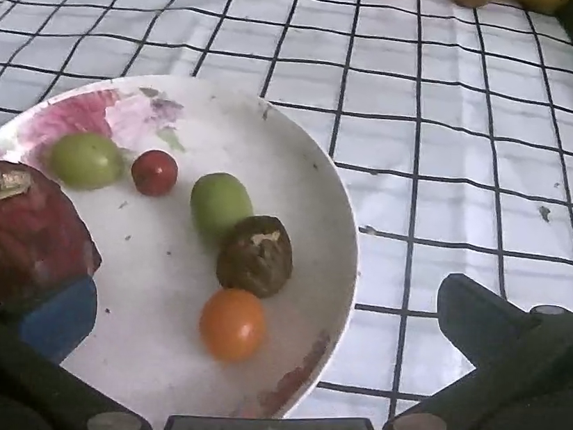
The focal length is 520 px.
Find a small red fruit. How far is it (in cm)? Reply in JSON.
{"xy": [154, 170], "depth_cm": 24.7}
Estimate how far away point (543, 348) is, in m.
0.071
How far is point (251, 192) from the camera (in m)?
0.255
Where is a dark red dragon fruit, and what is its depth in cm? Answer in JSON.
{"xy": [30, 245], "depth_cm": 17.0}
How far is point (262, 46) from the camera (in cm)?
34.6
